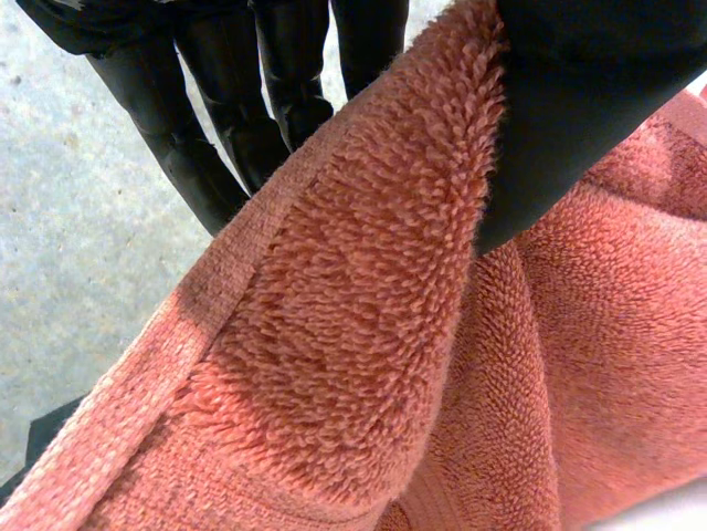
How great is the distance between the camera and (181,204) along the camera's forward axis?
24.47 inches

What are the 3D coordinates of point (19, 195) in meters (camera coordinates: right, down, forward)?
(-0.413, -0.091, 0.529)

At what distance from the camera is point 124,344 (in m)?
0.61

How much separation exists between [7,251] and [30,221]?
4.5 centimetres

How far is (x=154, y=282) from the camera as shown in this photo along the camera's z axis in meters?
0.62

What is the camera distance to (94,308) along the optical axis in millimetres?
588

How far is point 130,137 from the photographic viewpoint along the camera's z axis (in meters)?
0.58

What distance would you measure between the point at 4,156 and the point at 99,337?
0.25m

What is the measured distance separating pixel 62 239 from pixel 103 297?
0.296ft

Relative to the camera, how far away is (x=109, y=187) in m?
0.57

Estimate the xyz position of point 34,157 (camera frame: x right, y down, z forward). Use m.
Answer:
(-0.395, -0.138, 0.531)

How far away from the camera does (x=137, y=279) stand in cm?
60.9

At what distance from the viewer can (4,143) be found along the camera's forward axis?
51.4cm

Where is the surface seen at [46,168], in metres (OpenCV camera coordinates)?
(-0.386, -0.126, 0.539)

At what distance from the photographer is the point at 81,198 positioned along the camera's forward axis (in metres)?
0.56

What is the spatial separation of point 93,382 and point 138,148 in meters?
0.33

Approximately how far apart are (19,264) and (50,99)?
21.0cm

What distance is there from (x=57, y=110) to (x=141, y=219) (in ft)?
0.53
